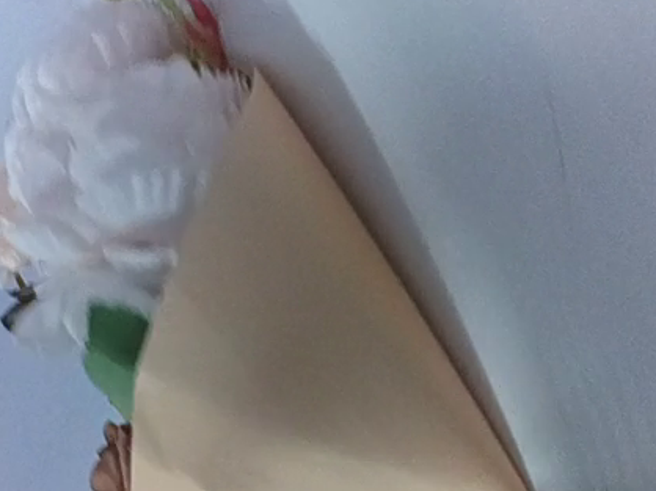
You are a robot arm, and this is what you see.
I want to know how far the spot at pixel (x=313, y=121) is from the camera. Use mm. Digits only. 109
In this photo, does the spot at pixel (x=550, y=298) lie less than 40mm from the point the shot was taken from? no
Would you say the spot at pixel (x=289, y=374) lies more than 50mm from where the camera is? yes
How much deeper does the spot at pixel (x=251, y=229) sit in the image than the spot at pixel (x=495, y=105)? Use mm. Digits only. 29
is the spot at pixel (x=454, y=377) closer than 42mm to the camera no
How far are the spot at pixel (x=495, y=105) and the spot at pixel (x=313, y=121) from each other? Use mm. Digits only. 49
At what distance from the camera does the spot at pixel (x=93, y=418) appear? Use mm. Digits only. 695
